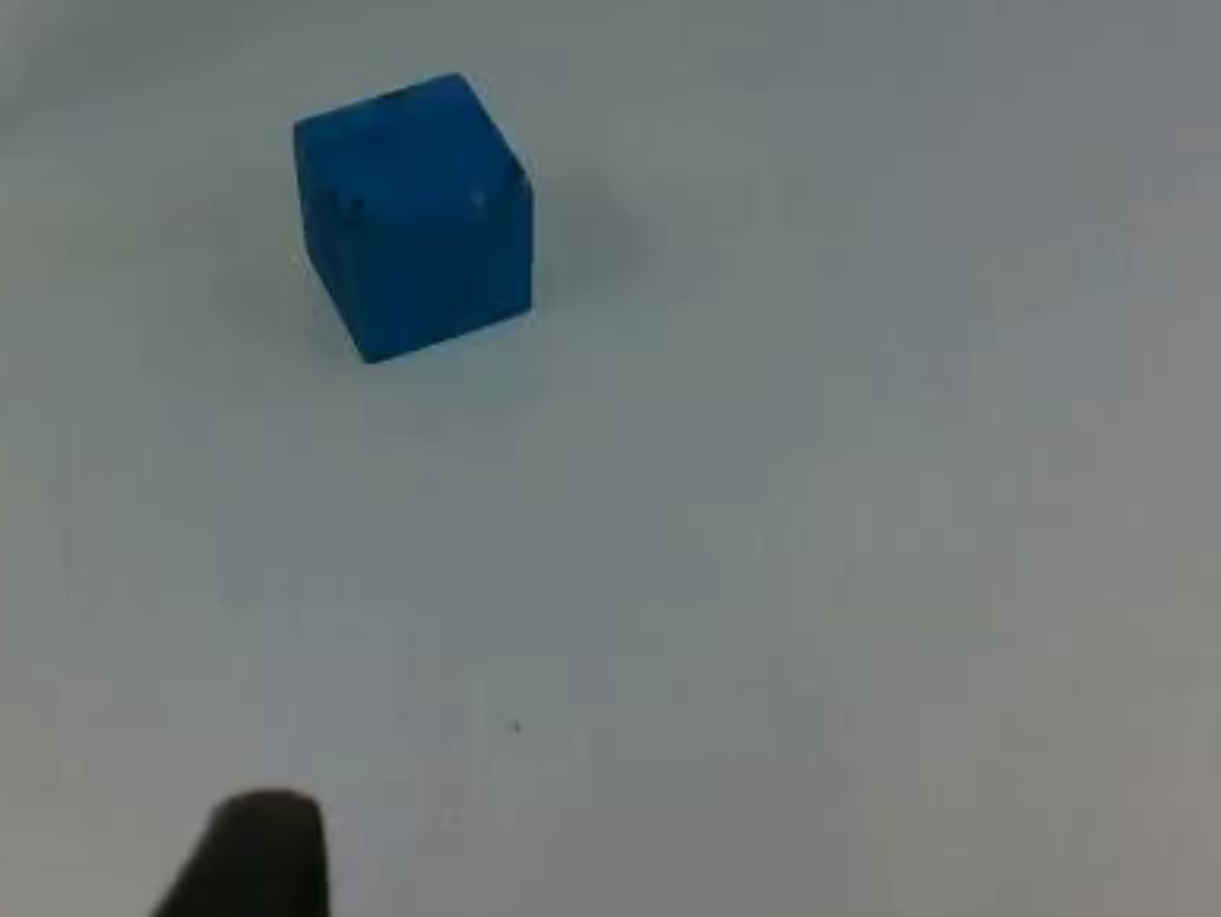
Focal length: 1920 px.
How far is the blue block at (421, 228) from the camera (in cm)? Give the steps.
True span ≈ 6.8 cm
Edges: (378, 97), (458, 337)
Span in the image = √((458 - 378)² + (337 - 97)²) = 253 px
Depth = focal length × true span / span in the image = 1920 × 6.8 / 253 = 51.6 cm
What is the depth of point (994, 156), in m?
0.565
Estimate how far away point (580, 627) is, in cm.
46.4
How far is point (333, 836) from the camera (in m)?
0.430
